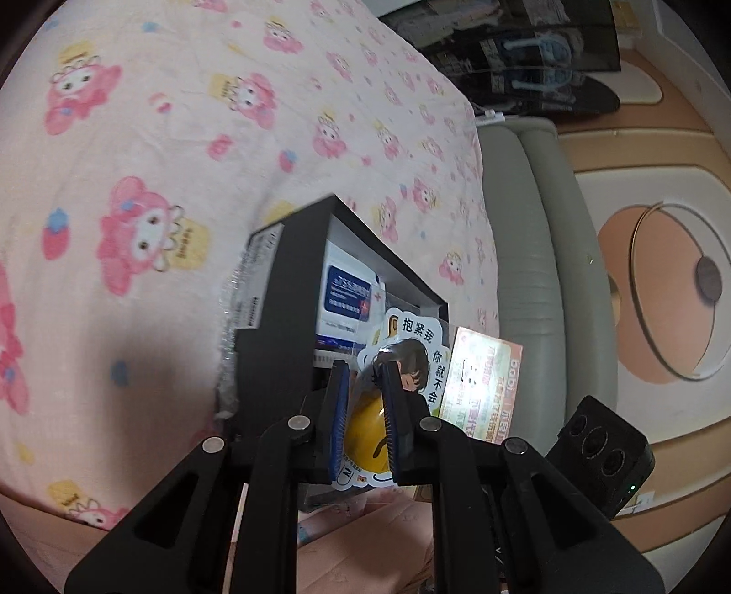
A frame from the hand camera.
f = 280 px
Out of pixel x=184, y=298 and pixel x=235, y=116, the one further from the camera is pixel x=235, y=116.
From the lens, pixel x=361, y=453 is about 4.7 inches away.
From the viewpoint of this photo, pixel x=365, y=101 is 18.6 inches away.
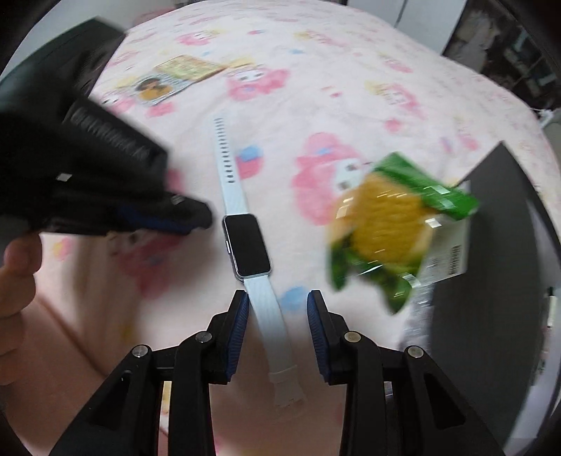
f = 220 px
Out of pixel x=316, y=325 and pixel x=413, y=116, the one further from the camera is pixel x=413, y=116.
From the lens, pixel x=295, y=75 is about 8.0 inches away.
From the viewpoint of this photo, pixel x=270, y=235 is 5.5 inches away.
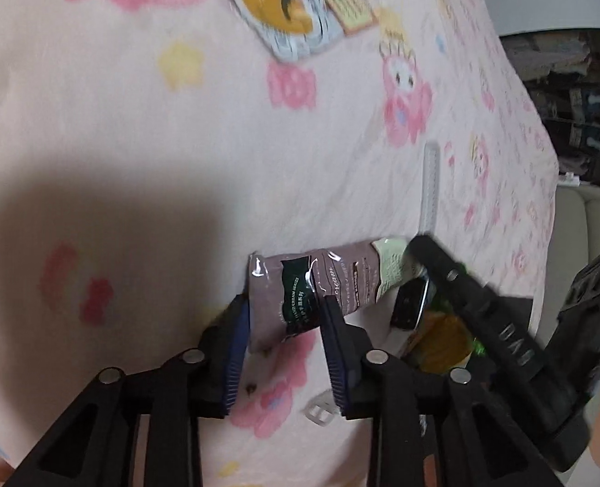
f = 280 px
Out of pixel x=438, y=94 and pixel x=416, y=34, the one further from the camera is pixel x=438, y=94.
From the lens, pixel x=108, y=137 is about 2.5 inches away.
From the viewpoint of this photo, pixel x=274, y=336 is 4.3 inches away.
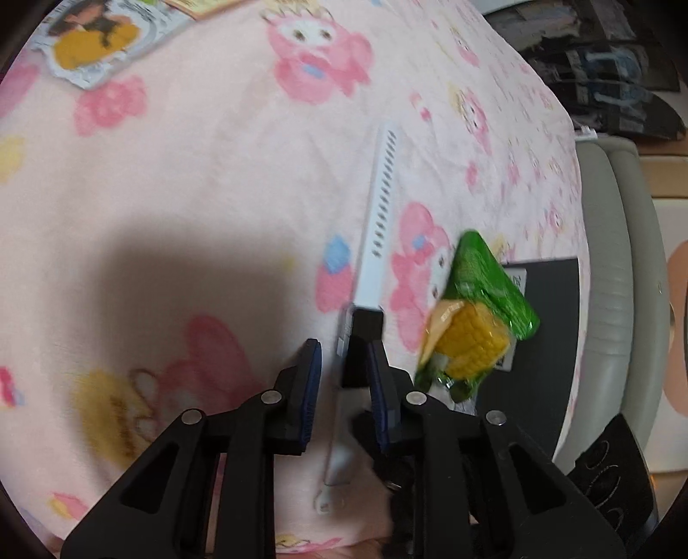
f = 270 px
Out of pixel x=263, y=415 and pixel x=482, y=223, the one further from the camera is pixel x=482, y=223.
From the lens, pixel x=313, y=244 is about 4.3 inches away.
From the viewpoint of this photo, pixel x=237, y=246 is 3.5 inches away.
